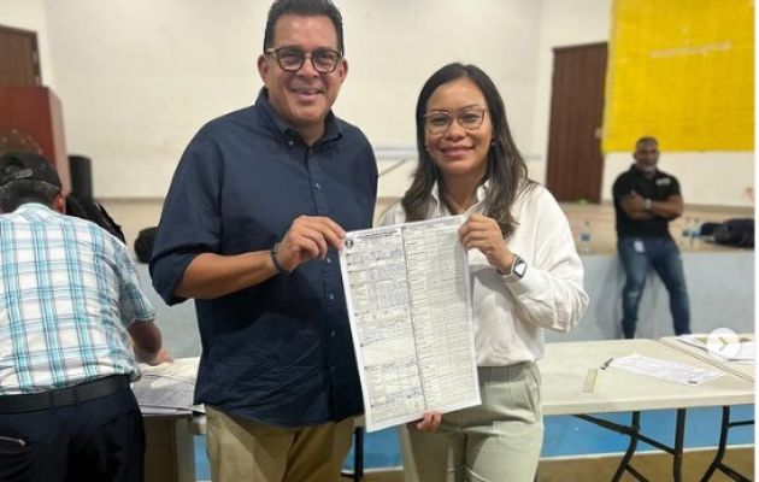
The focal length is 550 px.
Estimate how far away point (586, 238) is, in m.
5.18
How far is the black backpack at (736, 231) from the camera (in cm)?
512.1
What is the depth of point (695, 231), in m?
5.45
